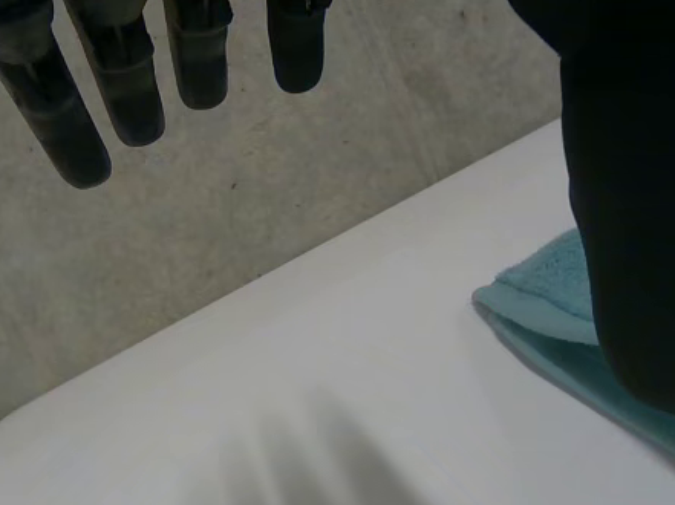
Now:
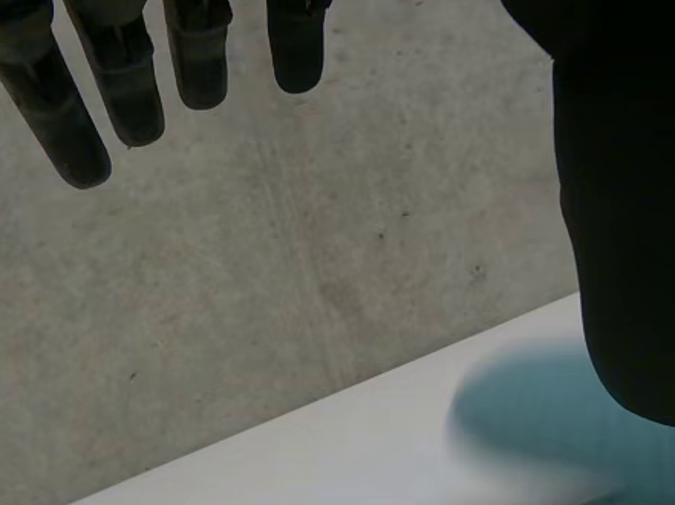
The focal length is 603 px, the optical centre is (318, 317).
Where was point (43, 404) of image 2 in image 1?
[156, 220]
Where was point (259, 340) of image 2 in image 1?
[349, 138]
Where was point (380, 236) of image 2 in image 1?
[461, 14]
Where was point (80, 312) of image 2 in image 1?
[175, 126]
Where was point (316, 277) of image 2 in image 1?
[399, 66]
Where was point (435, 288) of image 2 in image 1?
[523, 66]
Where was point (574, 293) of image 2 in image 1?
out of view
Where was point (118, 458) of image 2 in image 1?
[232, 267]
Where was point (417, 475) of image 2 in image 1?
[531, 219]
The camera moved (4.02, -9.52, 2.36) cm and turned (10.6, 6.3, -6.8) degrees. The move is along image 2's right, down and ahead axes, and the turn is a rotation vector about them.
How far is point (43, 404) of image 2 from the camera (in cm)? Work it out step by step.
Match in image 1: (156, 220)
Lens distortion: small
With the camera's turn undone = (156, 220) rotated by (-10.6, -6.3, 6.8) degrees = (92, 308)
Parallax in y = 308 − 404 = -96 px
Pixels from centre = 308 − 317 = -9 px
Depth = (focal length × move down − pixels from centre × move ahead) ÷ parallax = (603 × (-9.52) − (-9) × 2.36) ÷ (-96) = (-5740.56 − (-21.24)) ÷ (-96) = -5719.32 ÷ (-96) = 59.6 cm
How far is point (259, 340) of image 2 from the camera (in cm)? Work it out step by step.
Match in image 1: (349, 138)
Lens distortion: small
With the camera's turn undone = (349, 138) rotated by (-10.6, -6.3, 6.8) degrees = (296, 255)
Parallax in y = 255 − 340 = -85 px
Pixels from centre = 255 − 317 = -62 px
Depth = (focal length × move down − pixels from centre × move ahead) ÷ parallax = (603 × (-9.52) − (-62) × 2.36) ÷ (-85) = (-5740.56 − (-146.32)) ÷ (-85) = -5594.24 ÷ (-85) = 65.8 cm
